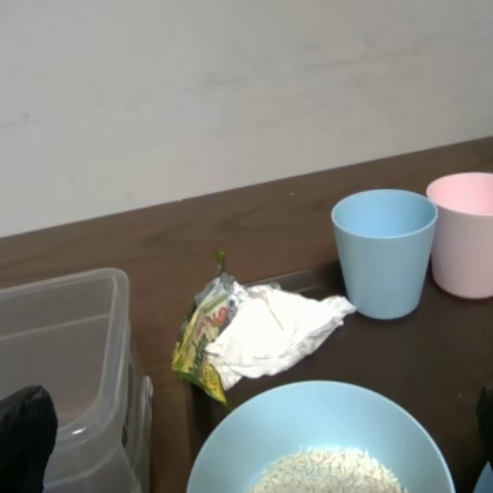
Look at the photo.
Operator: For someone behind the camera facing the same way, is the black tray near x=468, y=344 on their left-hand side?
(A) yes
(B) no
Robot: (B) no
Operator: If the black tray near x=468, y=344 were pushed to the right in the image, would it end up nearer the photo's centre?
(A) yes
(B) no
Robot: (B) no
